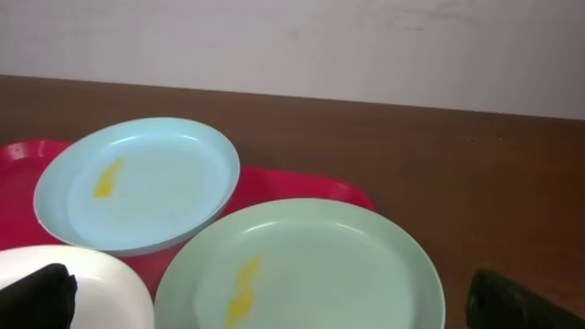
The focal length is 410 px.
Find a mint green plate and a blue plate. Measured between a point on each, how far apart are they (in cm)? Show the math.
Mint green plate: pixel (301, 285), depth ≈ 29.8 cm
Blue plate: pixel (135, 188), depth ≈ 40.1 cm
Difference across the image ≈ 16.4 cm
Depth difference = 40.1 - 29.8 = 10.3 cm
Total distance = sqrt(difference across the image^2 + depth difference^2) = sqrt(16.4^2 + 10.3^2) = 19.4 cm
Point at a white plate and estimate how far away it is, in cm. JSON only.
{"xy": [112, 323], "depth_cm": 27.4}
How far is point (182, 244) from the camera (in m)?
0.346
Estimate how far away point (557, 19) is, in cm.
52.7
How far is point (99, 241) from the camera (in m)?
0.342
